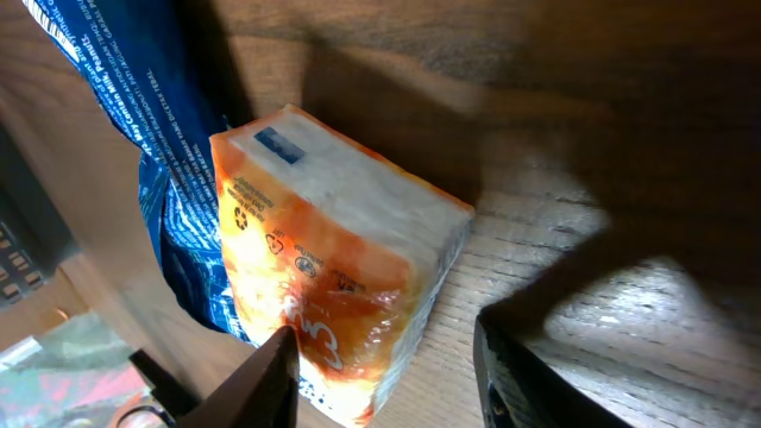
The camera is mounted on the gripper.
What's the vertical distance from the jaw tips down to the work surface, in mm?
18 mm
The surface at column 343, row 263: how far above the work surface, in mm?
27 mm
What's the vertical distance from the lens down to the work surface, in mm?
64 mm
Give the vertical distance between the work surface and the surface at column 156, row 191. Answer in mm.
22 mm
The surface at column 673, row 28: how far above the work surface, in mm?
0 mm
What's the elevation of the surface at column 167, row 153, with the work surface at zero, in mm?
22 mm
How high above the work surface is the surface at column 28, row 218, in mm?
24 mm
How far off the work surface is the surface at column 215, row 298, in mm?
21 mm
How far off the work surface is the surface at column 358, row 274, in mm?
27 mm
